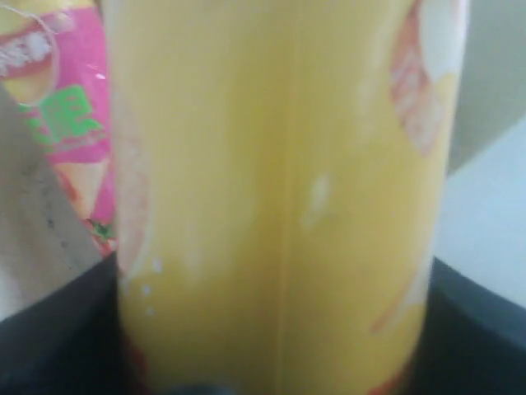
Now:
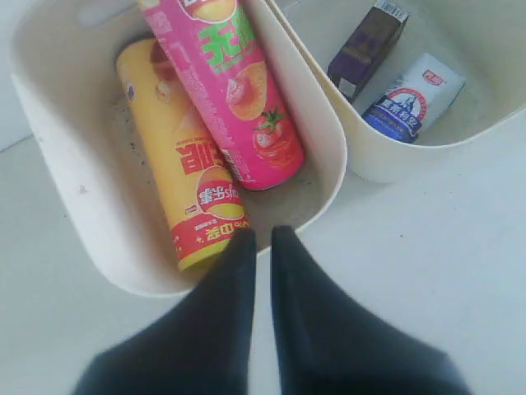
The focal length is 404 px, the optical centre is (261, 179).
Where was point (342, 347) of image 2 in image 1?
on the gripper
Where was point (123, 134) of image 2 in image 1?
[36, 201]
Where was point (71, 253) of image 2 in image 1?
out of view
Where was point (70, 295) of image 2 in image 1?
out of view
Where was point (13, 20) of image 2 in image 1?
out of view
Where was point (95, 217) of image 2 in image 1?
out of view
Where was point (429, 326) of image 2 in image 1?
out of view
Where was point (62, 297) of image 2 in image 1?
out of view
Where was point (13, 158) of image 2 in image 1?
out of view
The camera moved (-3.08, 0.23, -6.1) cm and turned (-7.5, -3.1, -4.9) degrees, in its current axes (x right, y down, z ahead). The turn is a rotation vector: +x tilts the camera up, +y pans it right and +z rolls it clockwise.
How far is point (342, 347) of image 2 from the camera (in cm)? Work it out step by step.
In image 1: it moves with the camera, so can't triangulate
Depth by eye ≈ 6.2 cm
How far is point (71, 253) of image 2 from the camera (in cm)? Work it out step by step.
In image 1: out of view, so can't triangulate
Depth by eye ≈ 42.0 cm
